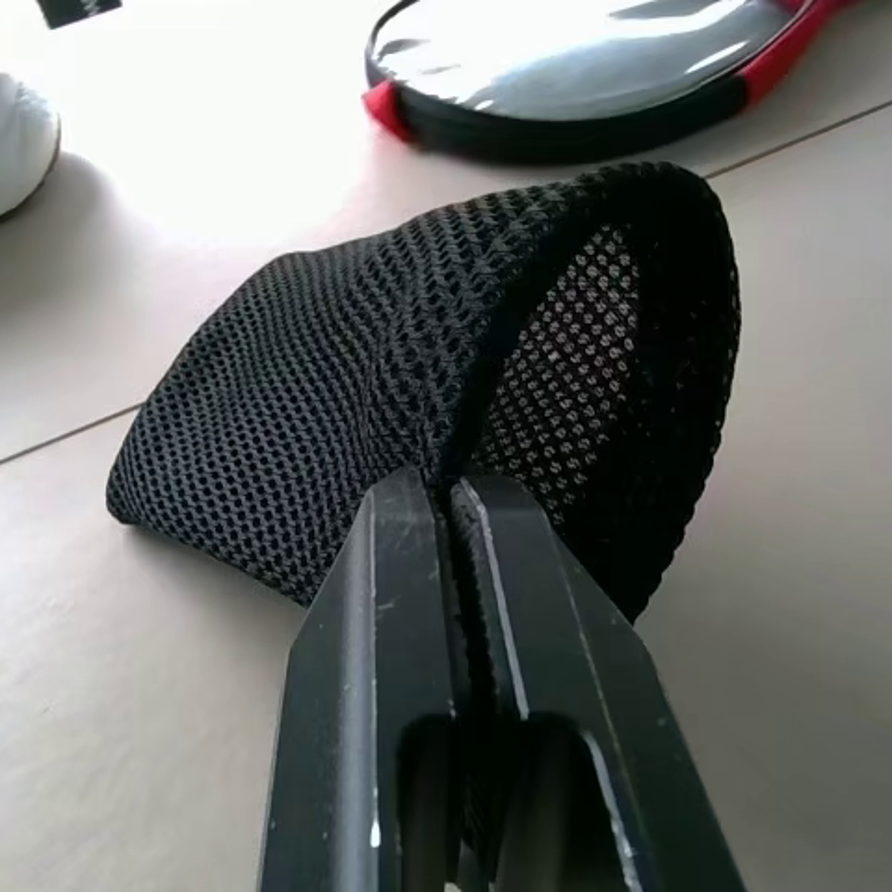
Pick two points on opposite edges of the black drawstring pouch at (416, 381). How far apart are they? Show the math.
Real size ~ 12.6 cm
Endpoints: (169, 370), (728, 395)
Size in the image = sqrt((728 - 169)**2 + (395 - 370)**2) = 560 px
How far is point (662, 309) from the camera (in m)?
0.134
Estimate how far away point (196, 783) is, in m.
0.150
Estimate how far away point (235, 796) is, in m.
0.147
